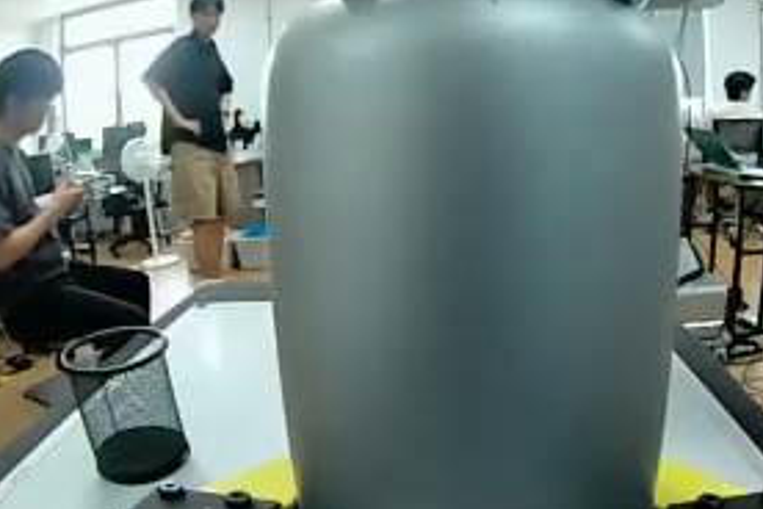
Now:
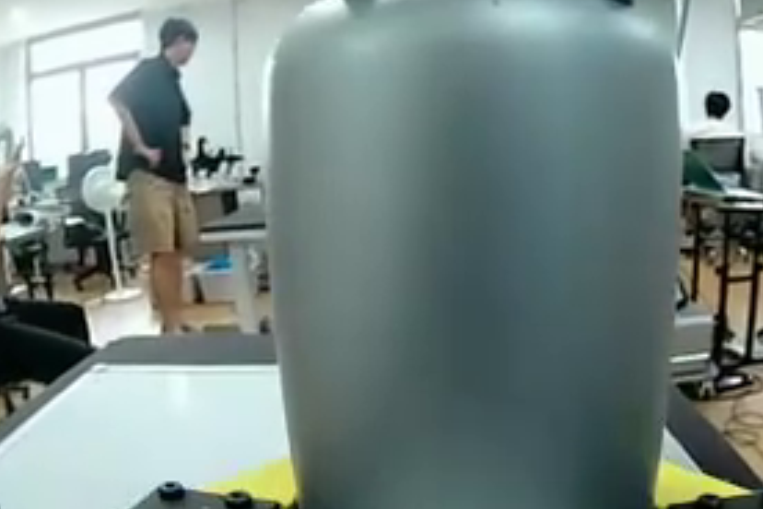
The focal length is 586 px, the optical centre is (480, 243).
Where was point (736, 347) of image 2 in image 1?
[749, 317]
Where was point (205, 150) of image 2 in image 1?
[242, 122]
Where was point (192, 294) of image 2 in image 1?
[229, 261]
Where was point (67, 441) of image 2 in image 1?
[191, 357]
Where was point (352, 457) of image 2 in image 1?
on the gripper
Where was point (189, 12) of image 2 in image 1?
out of view
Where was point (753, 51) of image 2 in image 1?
out of view
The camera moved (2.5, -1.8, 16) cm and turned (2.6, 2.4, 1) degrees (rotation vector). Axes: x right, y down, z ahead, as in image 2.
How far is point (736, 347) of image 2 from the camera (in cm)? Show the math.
In image 1: (749, 317)
Lens distortion: too large to triangulate
Depth ≈ 242.2 cm
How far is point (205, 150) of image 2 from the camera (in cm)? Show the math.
In image 1: (242, 122)
Lens distortion: too large to triangulate
Depth ≈ 429.7 cm
